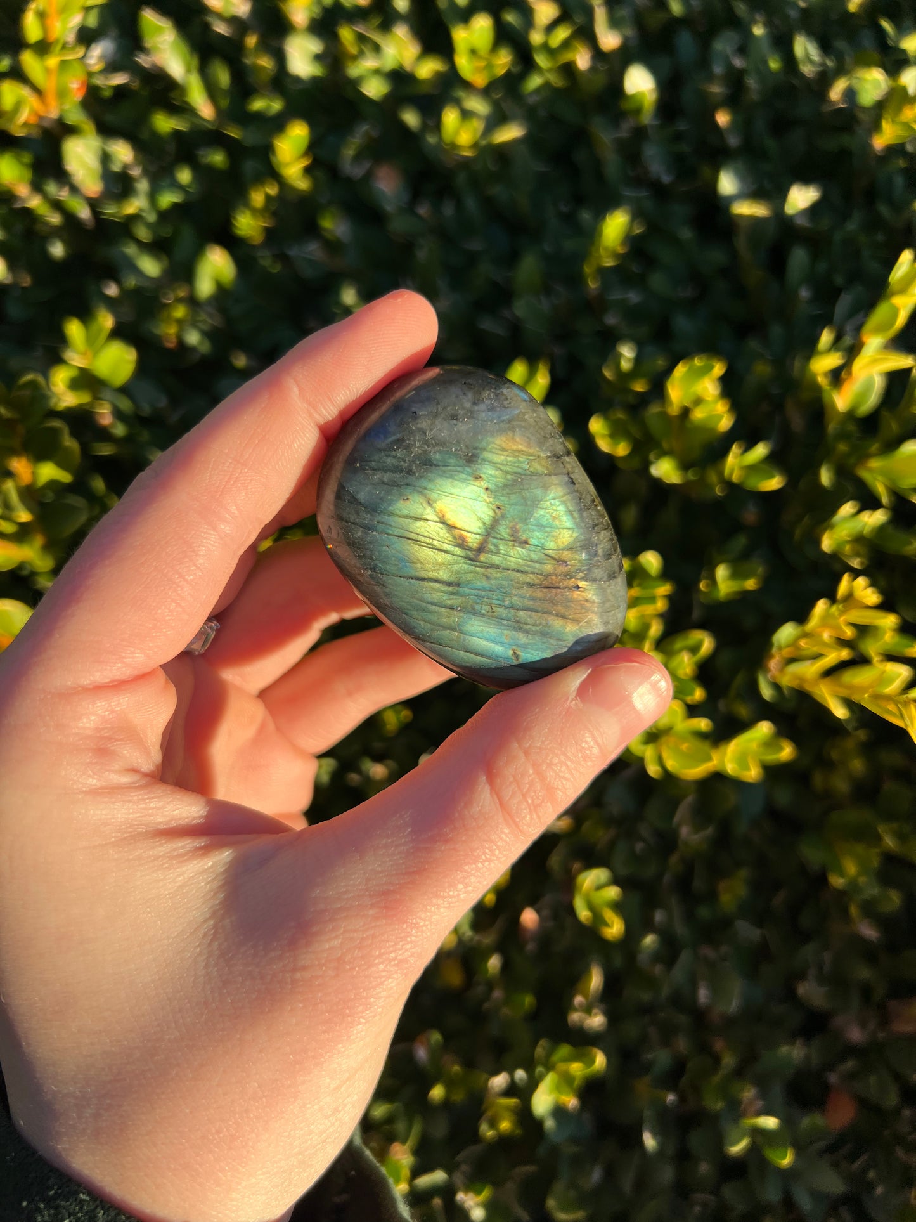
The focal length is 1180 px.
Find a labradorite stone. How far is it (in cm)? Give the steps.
Location: (471, 527)
Edges: (369, 404), (582, 656)
Apparent span = √((582 − 369)² + (656 − 404)²) = 330 px
Actual span ≈ 5.0 cm
Distance from the camera = focal length × actual span / apparent span = 1180 × 5.0 / 330 = 17.9 cm
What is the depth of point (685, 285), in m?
0.216
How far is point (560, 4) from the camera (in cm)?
21.7
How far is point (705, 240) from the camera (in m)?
0.220
